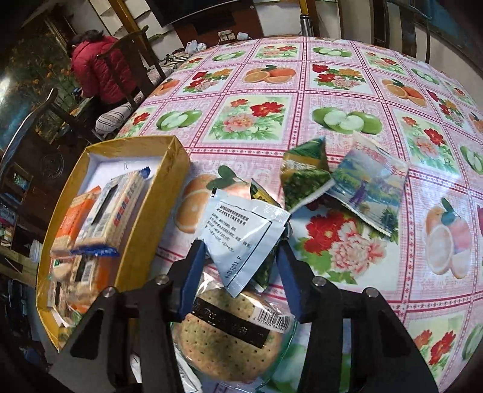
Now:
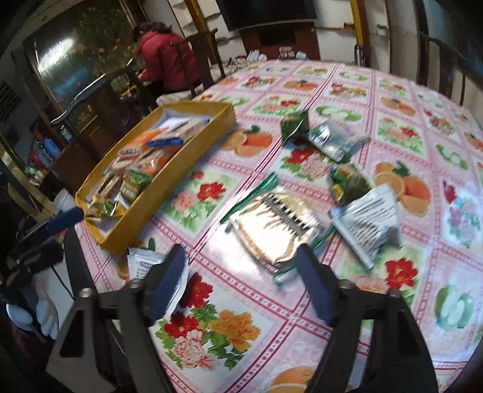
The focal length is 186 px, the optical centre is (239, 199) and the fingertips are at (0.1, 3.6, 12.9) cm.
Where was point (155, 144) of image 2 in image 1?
[81, 252]
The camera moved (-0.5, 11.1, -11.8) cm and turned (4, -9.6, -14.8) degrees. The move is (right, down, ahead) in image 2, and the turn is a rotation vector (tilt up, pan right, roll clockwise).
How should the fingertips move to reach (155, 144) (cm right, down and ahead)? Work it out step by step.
Same point in image 1: (81, 252)
Lens distortion: too large to triangulate
Depth ≈ 27.0 cm
Right of the camera ≈ -13.7 cm
Down from the camera ≈ -8.9 cm
Offset = (right, down, depth) − fingertips = (-13.7, -8.9, 27.0) − (0.1, 3.6, 12.9) = (-13.8, -12.5, 14.1) cm
Would closing now pinch that exact spot? no
